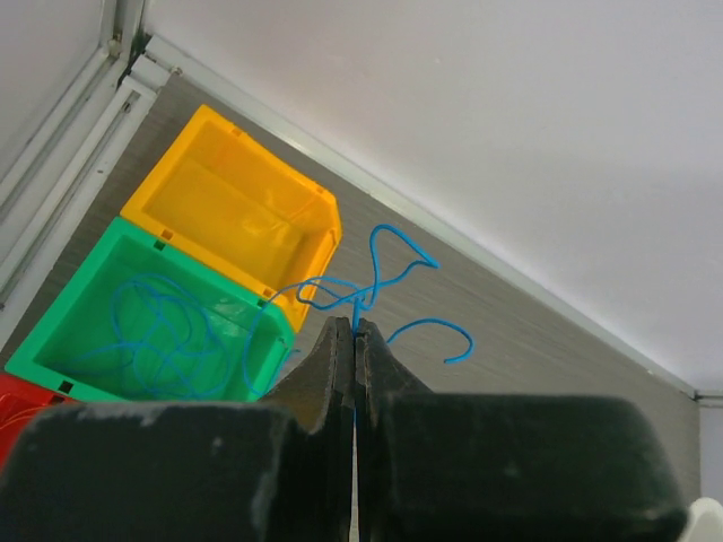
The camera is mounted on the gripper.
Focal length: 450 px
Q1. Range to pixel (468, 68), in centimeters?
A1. 38.9

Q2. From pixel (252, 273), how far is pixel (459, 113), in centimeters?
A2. 26.0

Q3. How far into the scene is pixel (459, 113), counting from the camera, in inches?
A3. 17.3

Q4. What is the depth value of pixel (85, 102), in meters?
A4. 0.421

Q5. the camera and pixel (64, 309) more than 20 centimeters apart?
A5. Yes.

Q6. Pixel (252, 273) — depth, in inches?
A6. 17.4

